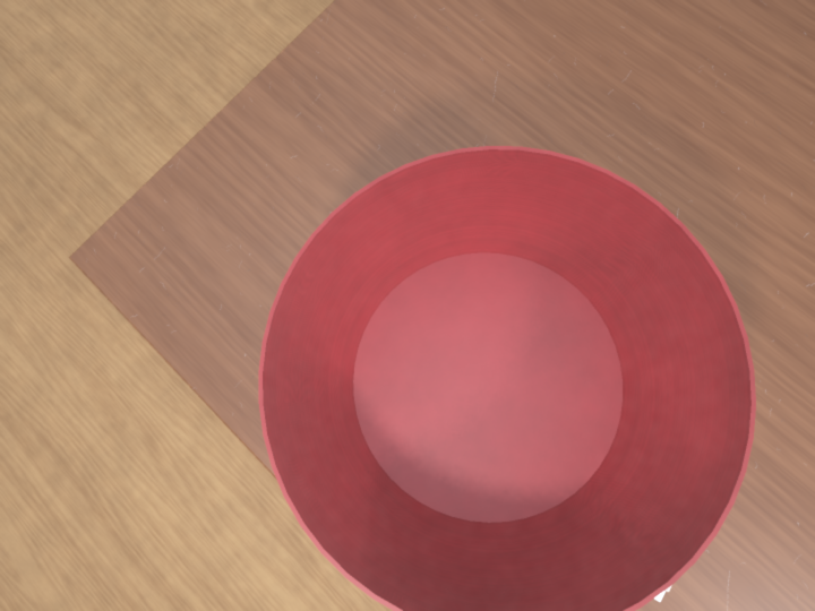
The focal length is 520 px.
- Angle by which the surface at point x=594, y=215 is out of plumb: 15°
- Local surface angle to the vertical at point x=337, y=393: 28°
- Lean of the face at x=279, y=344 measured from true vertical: 7°
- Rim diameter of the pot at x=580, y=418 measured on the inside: 25.2 centimeters
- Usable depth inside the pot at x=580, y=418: 9.7 centimeters
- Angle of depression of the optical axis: 78°
